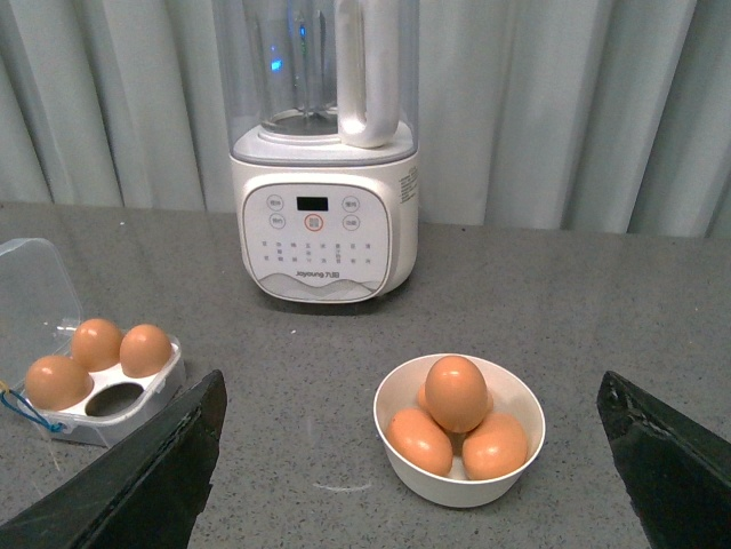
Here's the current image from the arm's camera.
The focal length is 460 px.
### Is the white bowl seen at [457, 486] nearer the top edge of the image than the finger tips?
No.

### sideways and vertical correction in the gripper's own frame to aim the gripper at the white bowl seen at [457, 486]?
Right 1.9 inches and down 7.1 inches.

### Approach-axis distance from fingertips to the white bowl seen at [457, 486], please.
4.0 inches.

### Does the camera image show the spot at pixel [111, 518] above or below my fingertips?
Below.

